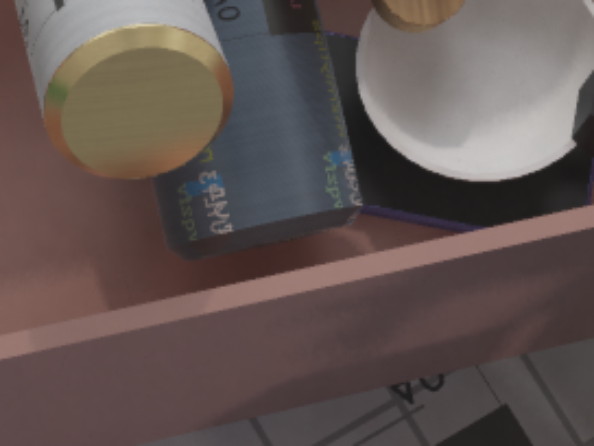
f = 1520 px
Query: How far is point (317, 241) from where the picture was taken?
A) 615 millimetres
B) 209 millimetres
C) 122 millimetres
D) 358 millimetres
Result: A
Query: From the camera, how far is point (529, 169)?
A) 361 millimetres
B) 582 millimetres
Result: B
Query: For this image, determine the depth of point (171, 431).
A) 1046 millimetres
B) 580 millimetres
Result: B
